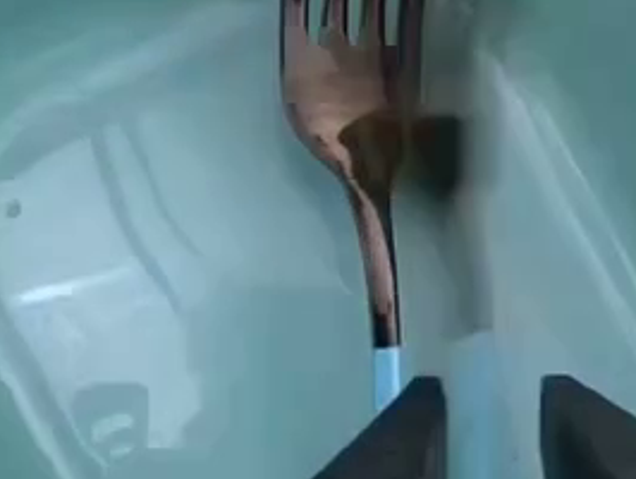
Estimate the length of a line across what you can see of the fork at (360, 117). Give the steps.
True span ≈ 2.0 cm
Edge pixels: (288, 112), (405, 121)
Span in the image = √((405 - 288)² + (121 - 112)²) = 117 px
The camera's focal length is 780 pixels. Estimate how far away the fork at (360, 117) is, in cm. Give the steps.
Distance = focal length · true span / span in the image = 780 · 2.0 / 117 = 13.3 cm
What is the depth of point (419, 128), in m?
0.149
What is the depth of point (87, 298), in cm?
14.0
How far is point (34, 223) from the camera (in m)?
0.139
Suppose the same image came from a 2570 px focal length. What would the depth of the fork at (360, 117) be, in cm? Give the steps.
Distance = focal length · true span / span in the image = 2570 · 2.0 / 117 = 43.9 cm
